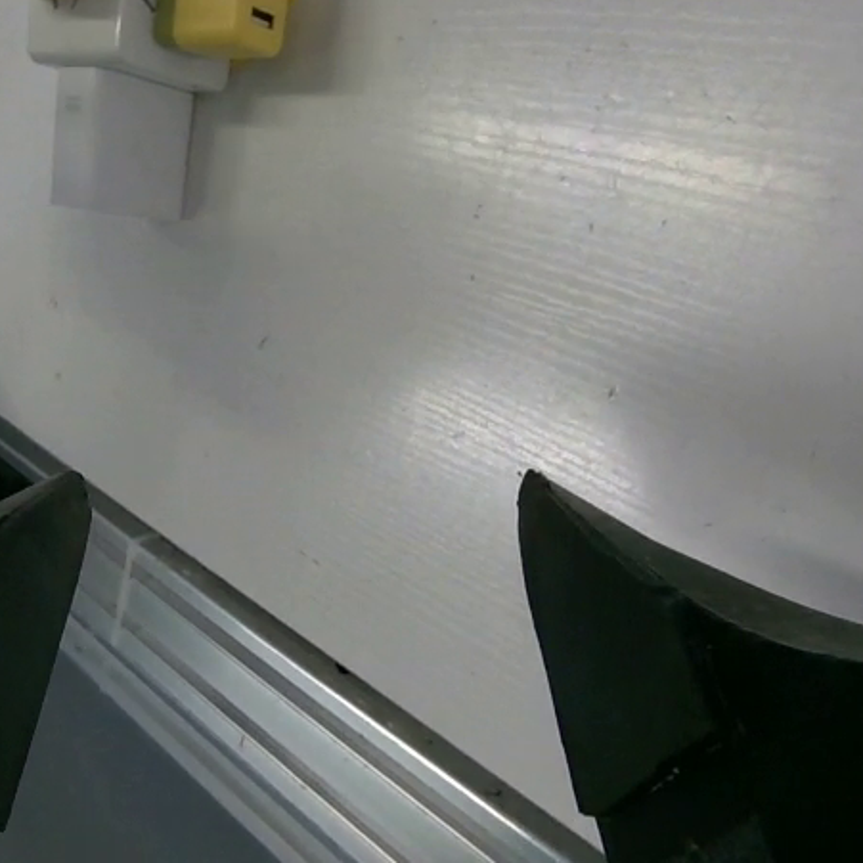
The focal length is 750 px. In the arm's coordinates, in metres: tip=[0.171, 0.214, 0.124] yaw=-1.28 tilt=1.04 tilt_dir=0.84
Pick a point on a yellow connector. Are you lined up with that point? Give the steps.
Yellow connector: at (222, 2)
Where the gripper would land if lowered vertically: (558, 445)
Error right in the image ≈ -0.100 m
Error up in the image ≈ 0.150 m
Image right, in the arm's axes = (cos(yaw), sin(yaw)) = (cos(-1.28), sin(-1.28)) = (0.287, -0.958)
Image up, in the arm's axes = (-sin(yaw), cos(yaw)) = (0.958, 0.287)
Move = error right × image right + error up × image up = -0.100 × (0.287, -0.958) + 0.150 × (0.958, 0.287) = (0.115, 0.139) m
New position = tip + move = (0.171, 0.214) + (0.115, 0.139) = (0.286, 0.353) m
Length of the move = √(0.115² + 0.139²) = 0.180 m
Lined up (within 0.02 m)? 0.180 ≥ 0.02, so no
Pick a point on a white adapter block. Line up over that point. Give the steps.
White adapter block: at (121, 125)
Where the gripper would land if lowered vertically: (558, 445)
Error right in the image ≈ -0.167 m
Error up in the image ≈ 0.122 m
Image right, in the arm's axes = (cos(yaw), sin(yaw)) = (cos(-1.28), sin(-1.28)) = (0.287, -0.958)
Image up, in the arm's axes = (-sin(yaw), cos(yaw)) = (0.958, 0.287)
Move = error right × image right + error up × image up = -0.167 × (0.287, -0.958) + 0.122 × (0.958, 0.287) = (0.069, 0.195) m
New position = tip + move = (0.171, 0.214) + (0.069, 0.195) = (0.240, 0.409) m
Length of the move = √(0.069² + 0.195²) = 0.207 m
Lined up before moving (within 0.02 m)? 0.207 ≥ 0.02, so no
